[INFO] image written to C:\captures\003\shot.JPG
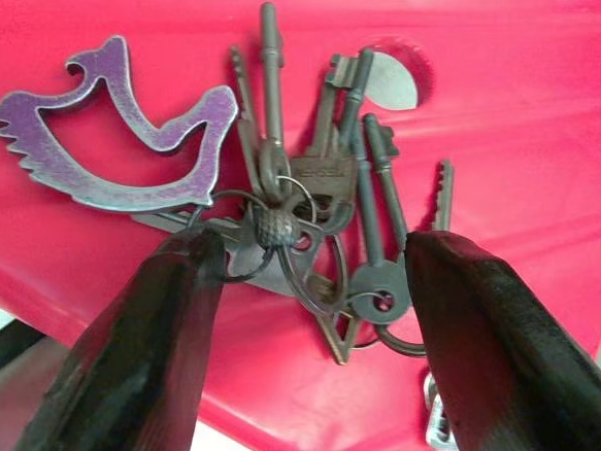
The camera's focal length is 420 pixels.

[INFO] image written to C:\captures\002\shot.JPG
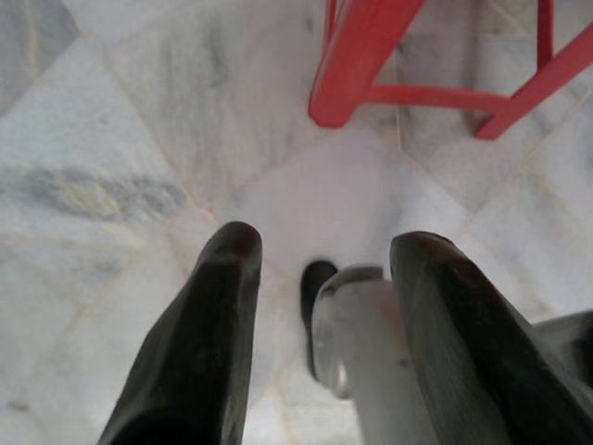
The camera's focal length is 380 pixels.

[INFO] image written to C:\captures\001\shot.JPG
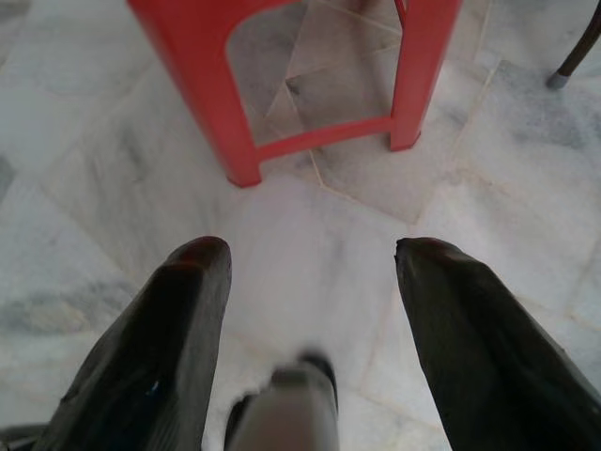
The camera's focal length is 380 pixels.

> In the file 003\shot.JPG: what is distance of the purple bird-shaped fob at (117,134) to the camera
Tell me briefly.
Maybe 0.105 metres.
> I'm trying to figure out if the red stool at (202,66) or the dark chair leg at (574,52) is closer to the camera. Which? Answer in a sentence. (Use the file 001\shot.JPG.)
The nearer one is the red stool.
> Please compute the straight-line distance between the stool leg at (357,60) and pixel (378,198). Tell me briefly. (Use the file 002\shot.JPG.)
About 0.261 metres apart.
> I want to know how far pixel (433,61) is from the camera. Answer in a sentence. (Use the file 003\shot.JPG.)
It's 0.143 metres away.
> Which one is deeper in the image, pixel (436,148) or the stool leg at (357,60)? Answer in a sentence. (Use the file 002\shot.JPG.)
I think pixel (436,148).
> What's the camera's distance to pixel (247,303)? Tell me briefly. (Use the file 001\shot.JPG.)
Close to 0.648 metres.
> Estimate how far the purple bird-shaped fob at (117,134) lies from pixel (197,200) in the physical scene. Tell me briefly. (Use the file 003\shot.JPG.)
About 0.029 metres apart.
